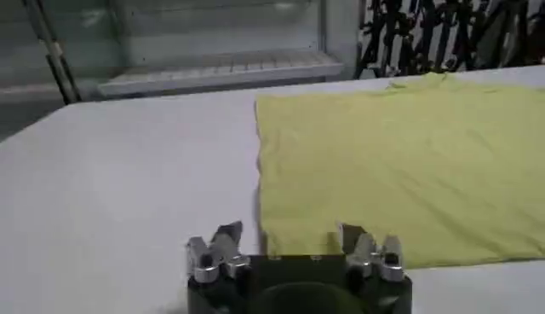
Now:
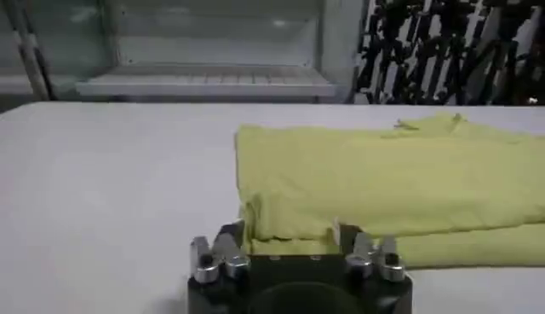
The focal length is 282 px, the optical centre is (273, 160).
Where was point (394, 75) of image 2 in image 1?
[399, 47]
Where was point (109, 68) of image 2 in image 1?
[126, 68]
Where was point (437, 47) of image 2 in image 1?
[442, 15]
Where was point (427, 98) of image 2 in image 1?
[435, 68]
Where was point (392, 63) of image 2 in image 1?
[397, 36]
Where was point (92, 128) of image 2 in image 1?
[125, 120]
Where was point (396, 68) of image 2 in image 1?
[400, 41]
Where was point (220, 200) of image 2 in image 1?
[241, 166]
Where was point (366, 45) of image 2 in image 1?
[370, 21]
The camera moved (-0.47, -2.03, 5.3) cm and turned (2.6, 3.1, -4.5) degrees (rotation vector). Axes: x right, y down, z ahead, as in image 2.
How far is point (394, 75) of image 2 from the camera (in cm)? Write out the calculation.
Same point in image 1: (399, 47)
Lens distortion: small
Without the rotation = (399, 47) rotated by (-2.6, -3.1, 4.5) degrees = (387, 73)
Shift in x = 387 - 394 = -7 px, too small to triangulate
Estimated depth ~ 108.0 cm
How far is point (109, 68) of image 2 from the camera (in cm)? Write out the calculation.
Same point in image 1: (126, 68)
Lens distortion: small
Without the rotation = (126, 68) rotated by (-2.6, -3.1, 4.5) degrees = (116, 68)
Shift in x = 116 - 109 = 7 px, too small to triangulate
Estimated depth ~ 116.5 cm
